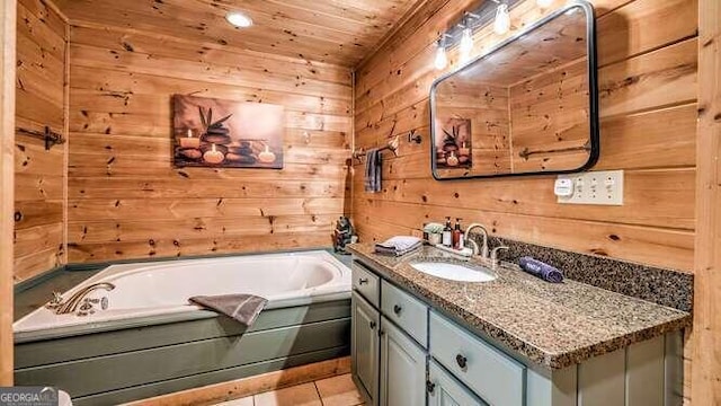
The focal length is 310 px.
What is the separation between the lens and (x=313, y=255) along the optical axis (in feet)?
9.68

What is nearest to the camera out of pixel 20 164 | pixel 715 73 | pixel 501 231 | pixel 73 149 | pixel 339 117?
pixel 715 73

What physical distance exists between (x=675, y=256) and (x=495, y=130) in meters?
0.86

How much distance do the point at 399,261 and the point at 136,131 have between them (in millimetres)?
2403

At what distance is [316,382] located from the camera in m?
1.97

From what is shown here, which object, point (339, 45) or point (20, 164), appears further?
point (339, 45)

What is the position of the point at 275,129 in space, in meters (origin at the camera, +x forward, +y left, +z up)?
(2.91, 0.79, 0.68)

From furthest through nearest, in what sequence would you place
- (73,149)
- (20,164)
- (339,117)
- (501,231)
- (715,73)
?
(339,117), (73,149), (20,164), (501,231), (715,73)

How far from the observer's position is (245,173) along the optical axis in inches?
113

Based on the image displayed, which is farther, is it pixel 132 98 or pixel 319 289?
pixel 132 98

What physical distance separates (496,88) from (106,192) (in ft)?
9.41

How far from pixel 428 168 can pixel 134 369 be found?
6.51ft

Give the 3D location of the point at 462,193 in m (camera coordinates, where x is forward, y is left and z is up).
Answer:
(1.77, -0.57, 0.05)

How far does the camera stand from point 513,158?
1441 millimetres

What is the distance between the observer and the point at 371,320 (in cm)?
159

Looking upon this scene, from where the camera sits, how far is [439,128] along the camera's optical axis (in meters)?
1.92

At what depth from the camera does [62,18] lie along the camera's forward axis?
7.49 feet

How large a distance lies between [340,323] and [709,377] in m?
1.63

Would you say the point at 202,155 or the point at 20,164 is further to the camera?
the point at 202,155

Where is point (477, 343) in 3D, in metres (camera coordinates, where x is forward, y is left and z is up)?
(0.89, -0.33, -0.40)

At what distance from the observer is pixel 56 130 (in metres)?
2.24

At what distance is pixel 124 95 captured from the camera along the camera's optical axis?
2500 millimetres

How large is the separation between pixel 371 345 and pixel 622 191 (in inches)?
48.9
